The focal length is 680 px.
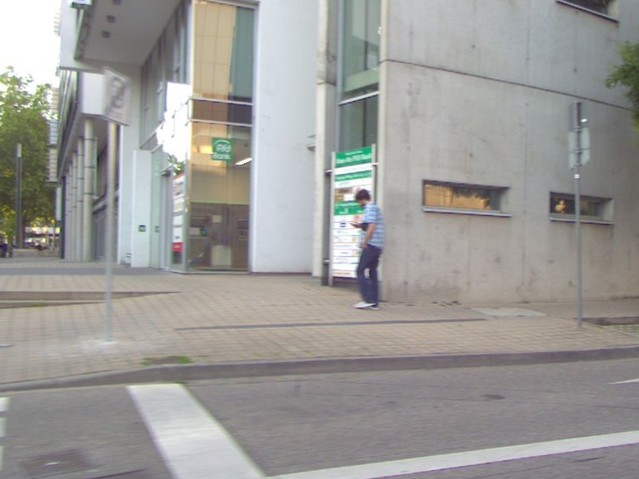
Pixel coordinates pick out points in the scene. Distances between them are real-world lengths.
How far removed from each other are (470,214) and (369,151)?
7.58ft

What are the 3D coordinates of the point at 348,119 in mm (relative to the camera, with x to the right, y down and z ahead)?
(612, -2399, 14233)

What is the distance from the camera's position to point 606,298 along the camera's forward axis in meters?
14.7

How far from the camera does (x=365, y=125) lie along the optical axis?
47.9ft

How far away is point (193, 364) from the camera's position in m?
7.05

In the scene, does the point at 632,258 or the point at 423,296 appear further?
the point at 632,258

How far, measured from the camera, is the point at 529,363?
338 inches

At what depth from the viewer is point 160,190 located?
1969 cm

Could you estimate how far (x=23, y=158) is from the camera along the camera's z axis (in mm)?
78131

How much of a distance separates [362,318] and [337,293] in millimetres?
2181

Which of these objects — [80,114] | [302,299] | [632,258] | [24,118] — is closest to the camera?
[302,299]

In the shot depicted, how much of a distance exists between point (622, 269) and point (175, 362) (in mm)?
11666

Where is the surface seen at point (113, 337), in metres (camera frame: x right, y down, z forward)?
(-2.60, 1.20, 8.66)

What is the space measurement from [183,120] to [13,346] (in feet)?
29.0

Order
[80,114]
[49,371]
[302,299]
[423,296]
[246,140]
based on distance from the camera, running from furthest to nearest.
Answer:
1. [80,114]
2. [246,140]
3. [423,296]
4. [302,299]
5. [49,371]

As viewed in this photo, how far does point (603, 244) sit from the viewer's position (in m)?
14.8

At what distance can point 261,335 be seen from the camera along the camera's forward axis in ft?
29.4

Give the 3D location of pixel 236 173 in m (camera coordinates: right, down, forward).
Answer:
(-2.72, -2.09, 22.63)

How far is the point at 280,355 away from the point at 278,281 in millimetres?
6465

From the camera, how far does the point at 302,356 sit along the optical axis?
7.69 m

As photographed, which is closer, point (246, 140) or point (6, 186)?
point (246, 140)

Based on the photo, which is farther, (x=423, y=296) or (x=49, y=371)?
(x=423, y=296)

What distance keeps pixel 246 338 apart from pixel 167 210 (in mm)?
9928
